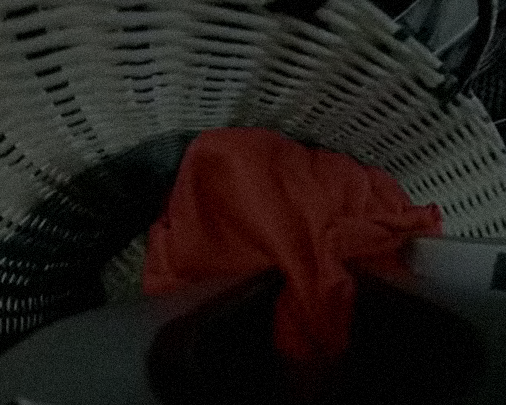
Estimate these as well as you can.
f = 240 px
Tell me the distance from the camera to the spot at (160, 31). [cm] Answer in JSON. {"answer_cm": 8.7}
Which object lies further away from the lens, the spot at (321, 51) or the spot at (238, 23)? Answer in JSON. {"answer": "spot at (321, 51)"}
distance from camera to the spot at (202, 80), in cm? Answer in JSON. {"answer_cm": 12.6}
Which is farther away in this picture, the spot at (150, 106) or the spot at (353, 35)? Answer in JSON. {"answer": "spot at (150, 106)"}
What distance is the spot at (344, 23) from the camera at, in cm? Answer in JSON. {"answer_cm": 9.3}
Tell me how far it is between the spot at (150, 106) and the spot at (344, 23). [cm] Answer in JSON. {"answer_cm": 11.7}
